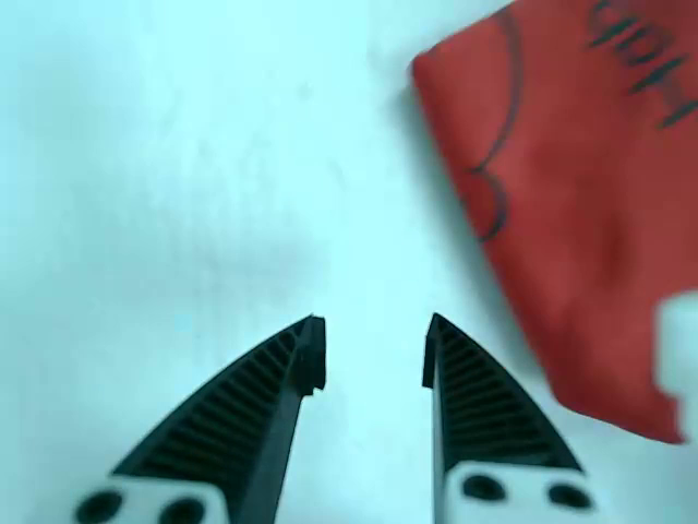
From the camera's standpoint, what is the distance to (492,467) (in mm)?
77

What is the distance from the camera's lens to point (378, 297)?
0.606 feet

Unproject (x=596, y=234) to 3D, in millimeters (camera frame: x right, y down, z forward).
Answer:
(87, -7, 167)

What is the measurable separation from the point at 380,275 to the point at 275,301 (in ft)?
0.134

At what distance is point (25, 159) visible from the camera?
0.194m

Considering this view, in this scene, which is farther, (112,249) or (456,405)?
(112,249)

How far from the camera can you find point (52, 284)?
194mm

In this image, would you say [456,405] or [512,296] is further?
[512,296]

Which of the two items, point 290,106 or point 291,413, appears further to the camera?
point 290,106

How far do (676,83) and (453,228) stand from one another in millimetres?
84

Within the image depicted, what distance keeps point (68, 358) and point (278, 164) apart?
0.112 m

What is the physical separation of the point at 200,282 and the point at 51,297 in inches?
2.35

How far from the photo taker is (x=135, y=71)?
0.188m

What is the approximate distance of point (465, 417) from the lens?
0.092 meters

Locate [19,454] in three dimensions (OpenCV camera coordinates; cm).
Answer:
(-12.8, 8.0, 20.0)

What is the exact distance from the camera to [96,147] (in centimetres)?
19.0

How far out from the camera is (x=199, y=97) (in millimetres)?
185

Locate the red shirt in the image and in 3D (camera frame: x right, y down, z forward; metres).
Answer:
(567, 206), at (0.078, -0.017, 0.170)
